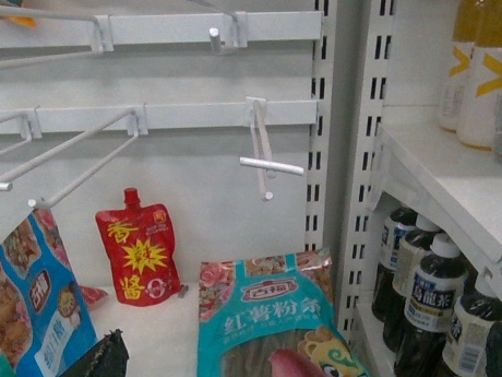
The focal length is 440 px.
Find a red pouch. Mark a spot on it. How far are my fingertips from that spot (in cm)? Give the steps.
Where the fingertips would meet: at (302, 352), depth ~ 10.0 cm
Red pouch: at (136, 232), depth ~ 59.6 cm
Forward = object depth - fingertip depth = 59.6 - 10.0 = 49.6 cm
Right of the fingertips ~ -18.1 cm
Down from the fingertips ~ -5.1 cm
Straight-line distance = sqrt(forward**2 + right**2 + down**2) = sqrt(49.6**2 + (-18.1)**2 + (-5.1)**2) = 53.0 cm
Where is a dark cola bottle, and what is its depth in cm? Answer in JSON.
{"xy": [440, 274], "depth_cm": 48.3}
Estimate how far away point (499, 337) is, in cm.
9.6
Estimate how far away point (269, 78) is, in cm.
55.4
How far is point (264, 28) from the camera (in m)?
0.501
